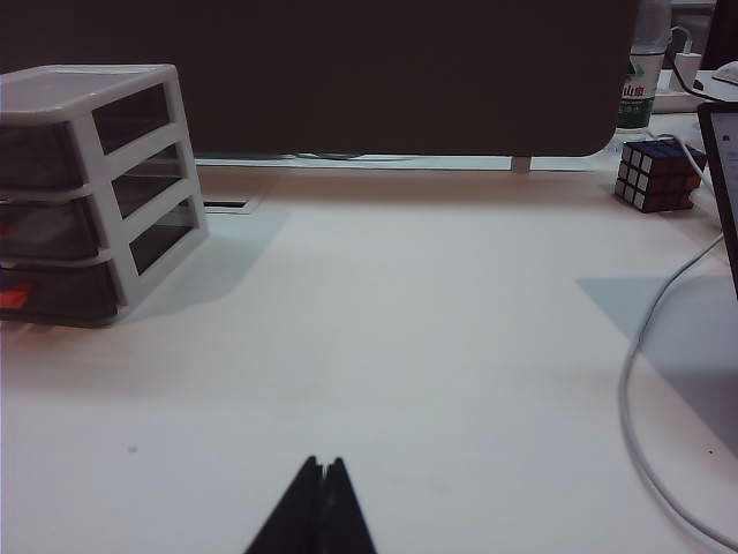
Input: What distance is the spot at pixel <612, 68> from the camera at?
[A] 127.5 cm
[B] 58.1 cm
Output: B
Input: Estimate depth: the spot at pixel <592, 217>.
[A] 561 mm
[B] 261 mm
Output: A
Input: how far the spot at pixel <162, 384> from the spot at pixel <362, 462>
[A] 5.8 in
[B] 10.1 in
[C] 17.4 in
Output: A
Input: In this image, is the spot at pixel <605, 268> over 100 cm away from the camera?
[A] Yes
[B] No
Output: B
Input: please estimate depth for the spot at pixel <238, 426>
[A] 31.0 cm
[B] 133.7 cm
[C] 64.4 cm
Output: A
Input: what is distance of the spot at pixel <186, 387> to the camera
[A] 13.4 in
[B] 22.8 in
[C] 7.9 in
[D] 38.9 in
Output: A
